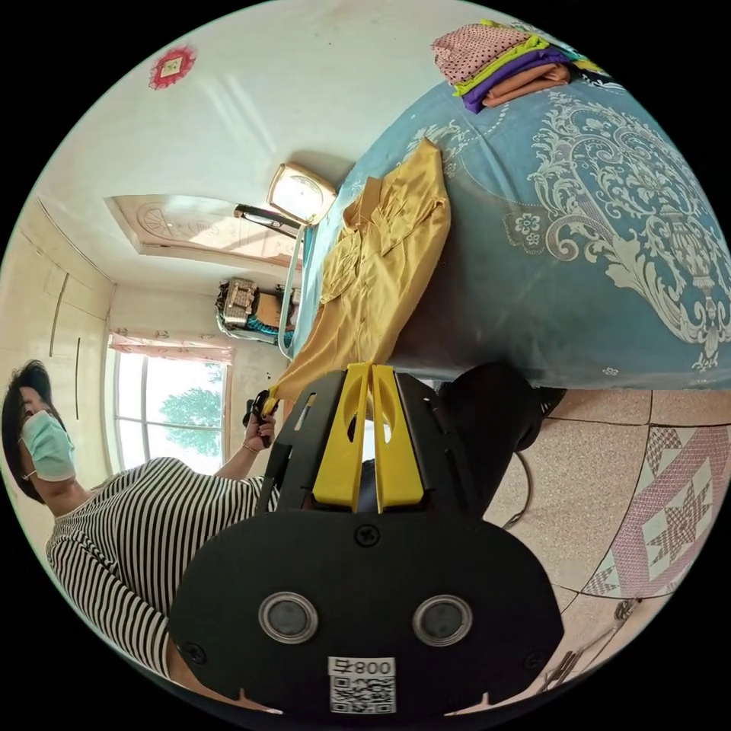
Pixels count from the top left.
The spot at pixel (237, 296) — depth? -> Roughly 2.01 metres.
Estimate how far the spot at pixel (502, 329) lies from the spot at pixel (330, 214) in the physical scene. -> About 1.08 metres apart.
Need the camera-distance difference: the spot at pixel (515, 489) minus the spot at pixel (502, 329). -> Roughly 0.34 metres.
